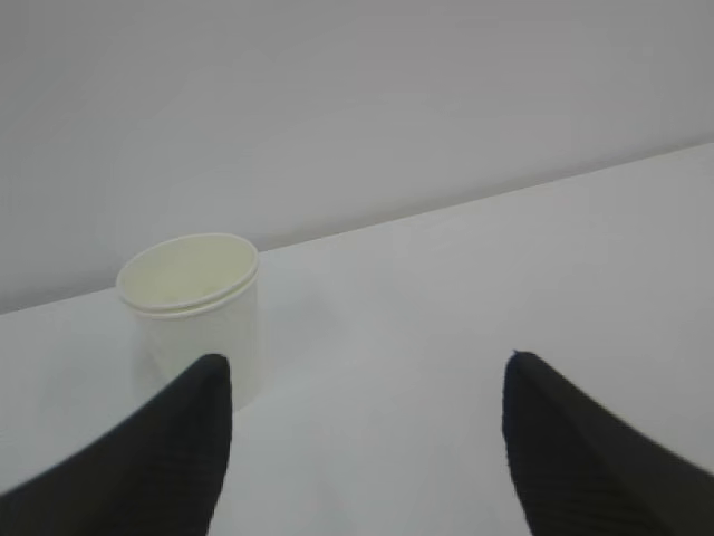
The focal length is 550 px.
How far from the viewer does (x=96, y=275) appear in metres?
0.430

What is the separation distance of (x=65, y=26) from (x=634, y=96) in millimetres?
490

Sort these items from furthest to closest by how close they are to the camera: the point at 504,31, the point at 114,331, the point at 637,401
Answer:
the point at 504,31
the point at 114,331
the point at 637,401

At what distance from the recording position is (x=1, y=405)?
312 mm

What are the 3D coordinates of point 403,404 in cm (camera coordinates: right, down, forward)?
(2.5, 8.3, 29.6)

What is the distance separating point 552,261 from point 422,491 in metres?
0.222

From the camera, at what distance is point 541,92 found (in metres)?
0.495

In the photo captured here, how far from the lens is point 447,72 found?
0.450 m

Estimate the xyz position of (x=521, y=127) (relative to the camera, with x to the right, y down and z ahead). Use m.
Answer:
(0.152, -0.112, 0.508)

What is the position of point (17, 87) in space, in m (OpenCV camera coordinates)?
(-0.214, -0.102, 0.348)

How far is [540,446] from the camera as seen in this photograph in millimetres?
94

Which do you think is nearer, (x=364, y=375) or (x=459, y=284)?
(x=364, y=375)

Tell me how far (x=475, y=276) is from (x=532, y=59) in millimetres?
207

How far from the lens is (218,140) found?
41.1cm

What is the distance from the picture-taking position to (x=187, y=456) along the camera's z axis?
89mm

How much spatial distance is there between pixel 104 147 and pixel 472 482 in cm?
31.8

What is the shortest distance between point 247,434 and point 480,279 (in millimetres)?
197

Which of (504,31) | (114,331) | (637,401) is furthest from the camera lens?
(504,31)

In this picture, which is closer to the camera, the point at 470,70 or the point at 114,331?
the point at 114,331

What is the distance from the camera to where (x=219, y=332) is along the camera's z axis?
263 millimetres

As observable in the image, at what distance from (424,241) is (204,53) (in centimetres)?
21.6

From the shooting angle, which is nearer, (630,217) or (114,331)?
(114,331)

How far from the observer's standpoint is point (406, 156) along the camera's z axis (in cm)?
47.9
